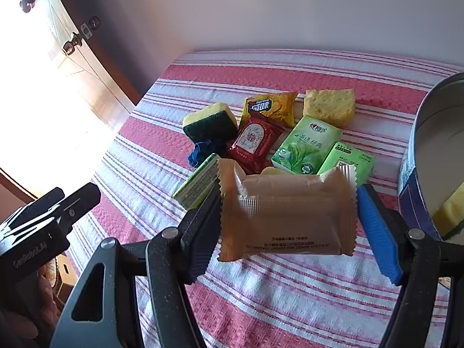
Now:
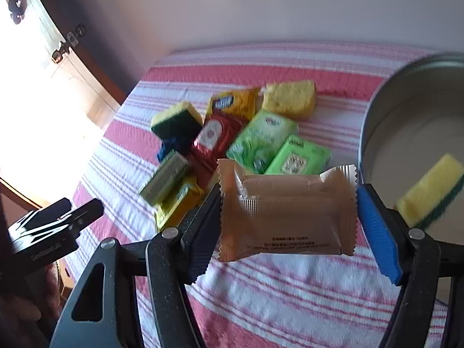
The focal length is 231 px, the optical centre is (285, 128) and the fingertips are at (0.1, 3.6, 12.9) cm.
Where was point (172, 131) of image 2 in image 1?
[206, 133]
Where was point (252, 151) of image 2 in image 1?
[300, 156]
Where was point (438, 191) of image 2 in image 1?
out of view
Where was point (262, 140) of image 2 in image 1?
[308, 145]
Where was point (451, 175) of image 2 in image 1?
out of view
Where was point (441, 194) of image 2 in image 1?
out of view
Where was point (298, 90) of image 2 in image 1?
[339, 98]
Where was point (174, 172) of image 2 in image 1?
[214, 175]
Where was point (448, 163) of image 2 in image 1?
out of view
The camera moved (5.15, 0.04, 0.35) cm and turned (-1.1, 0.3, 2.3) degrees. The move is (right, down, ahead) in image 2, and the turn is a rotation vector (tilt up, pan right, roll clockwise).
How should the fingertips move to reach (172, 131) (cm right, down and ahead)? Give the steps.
Match in image 1: (206, 133)
Lens distortion: too large to triangulate
Depth by eye ≈ 31.0 cm
Right of the camera ≈ -16.6 cm
Down from the camera ≈ 0.4 cm
From the fingertips = (right, down, depth) - fingertips = (-16.6, 0.4, 31.0) - (0.1, 3.6, 12.9) = (-16.7, -3.2, 18.1) cm
Between the fingers? no
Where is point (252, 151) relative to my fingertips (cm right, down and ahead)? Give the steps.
Match in image 1: (300, 156)
Lens distortion: small
Corrected for the turn = (300, 156) rotated by (1.1, -0.3, -2.3) degrees = (300, 151)
Disparity in x = 300 - 252 = 48 px
Pixels from centre = 300 - 285 = 15 px
Depth = (focal length · move right - pixels from centre · move ahead) / disparity = (231 · 5.15 - 15 · 0.35) / 48 = (1189.65 - 5.25) / 48 = 1184.4 / 48 = 24.7 cm
Right of the camera = (x - centre x) · depth / focal length = (252 - 285) · 24.7 / 231 = -3.5 cm
Down from the camera = (y - centre y) · depth / focal length = (151 - 128) · 24.7 / 231 = 2.5 cm
From the fingertips = (right, down, depth) - fingertips = (-3.5, 2.5, 24.7) - (0.1, 3.6, 12.9) = (-3.6, -1.1, 11.8) cm
Between the fingers? no
